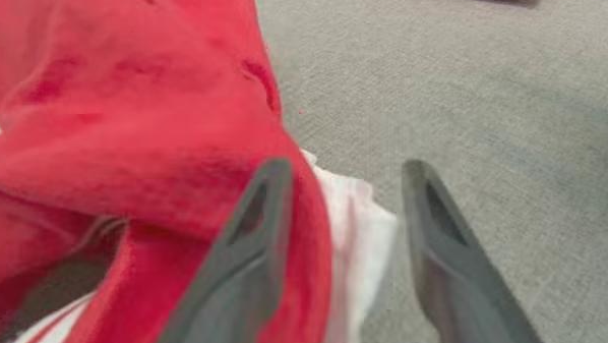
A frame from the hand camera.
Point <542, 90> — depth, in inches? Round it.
~10 inches
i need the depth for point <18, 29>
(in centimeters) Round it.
~19 centimeters
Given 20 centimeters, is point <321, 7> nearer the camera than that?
no
